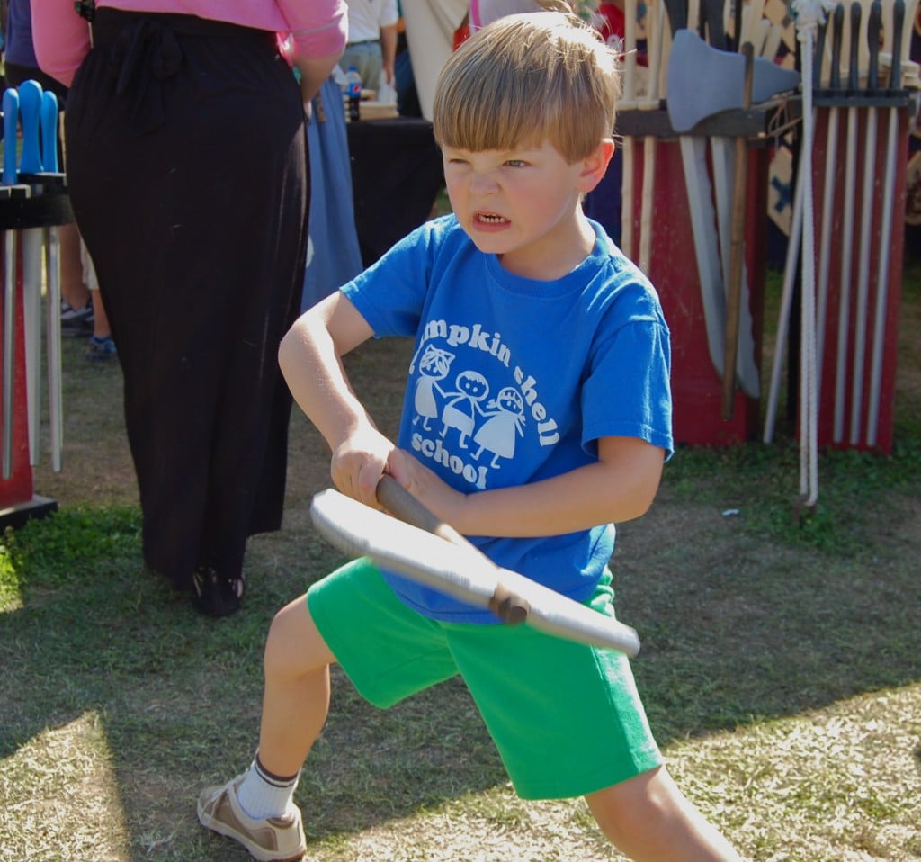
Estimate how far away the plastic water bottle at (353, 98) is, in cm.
655.1
